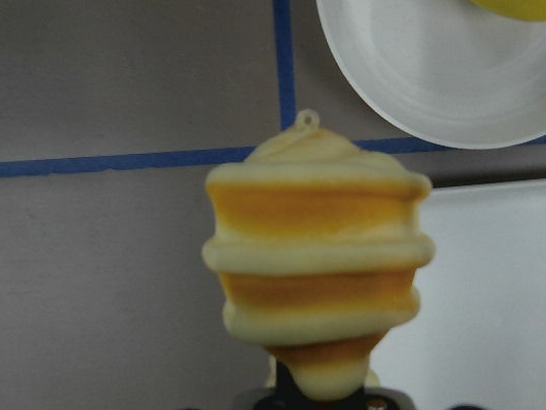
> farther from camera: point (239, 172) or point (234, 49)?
point (234, 49)
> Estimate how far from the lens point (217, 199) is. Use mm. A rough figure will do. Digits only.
124
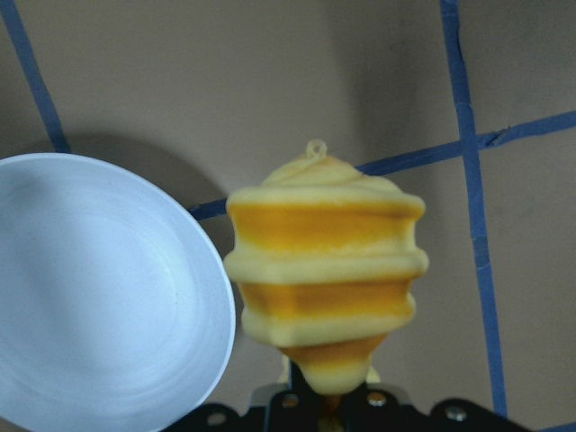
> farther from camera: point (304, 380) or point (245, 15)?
point (245, 15)
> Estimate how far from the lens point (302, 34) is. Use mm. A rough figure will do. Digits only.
241
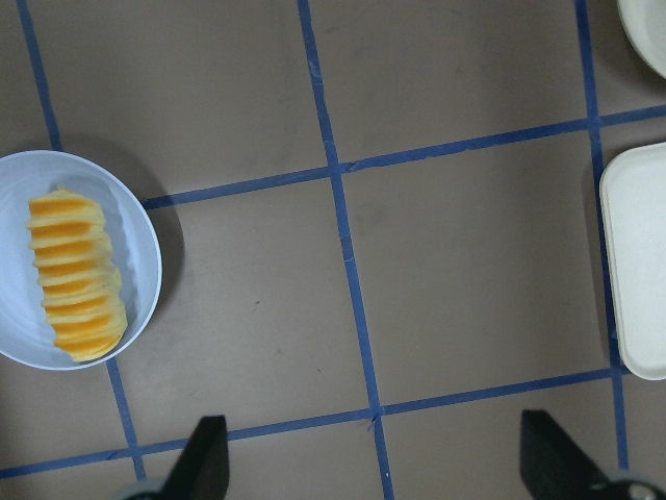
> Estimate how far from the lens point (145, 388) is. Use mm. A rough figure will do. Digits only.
477
